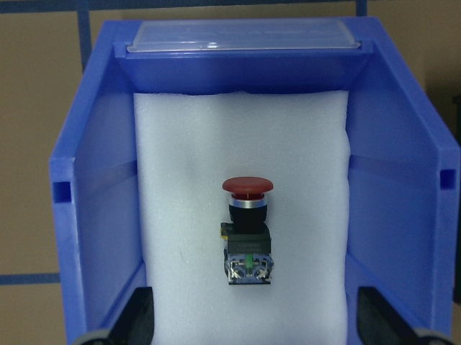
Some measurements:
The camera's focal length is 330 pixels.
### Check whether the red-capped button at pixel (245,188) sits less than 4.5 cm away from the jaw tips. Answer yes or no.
No

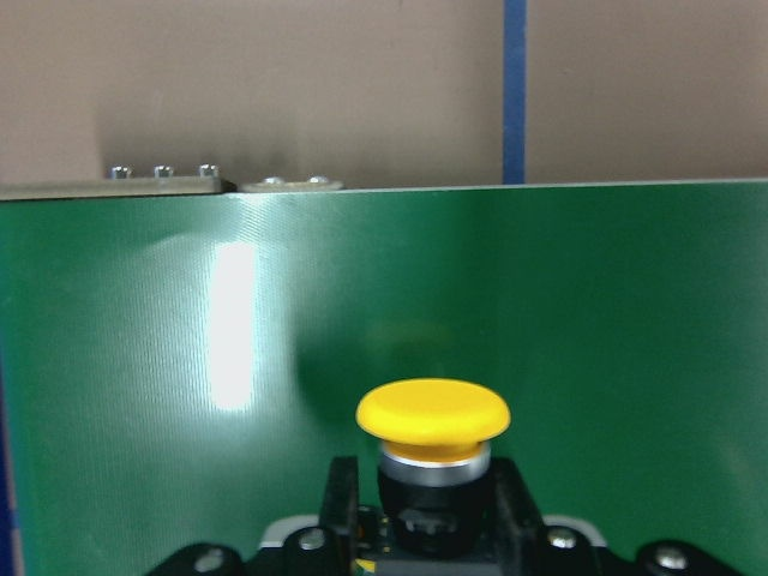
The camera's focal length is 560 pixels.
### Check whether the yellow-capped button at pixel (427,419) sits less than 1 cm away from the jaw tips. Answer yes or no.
No

